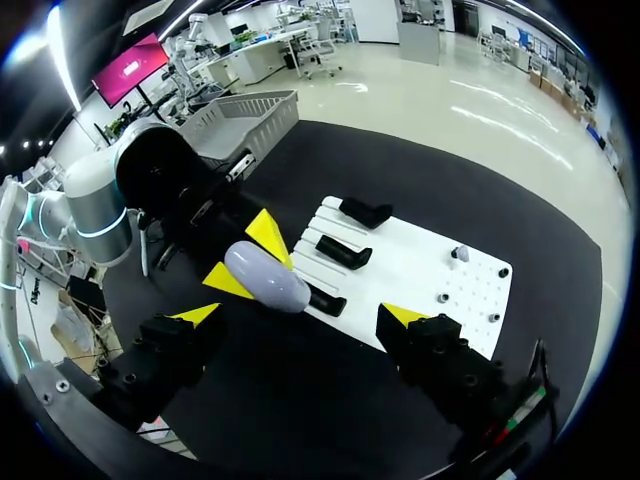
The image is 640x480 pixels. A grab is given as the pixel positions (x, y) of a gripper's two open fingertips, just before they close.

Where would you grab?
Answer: [[439, 263], [472, 255]]

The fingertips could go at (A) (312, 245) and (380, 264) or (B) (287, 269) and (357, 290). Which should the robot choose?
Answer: A

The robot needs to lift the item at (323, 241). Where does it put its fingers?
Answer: [[336, 272], [351, 242]]

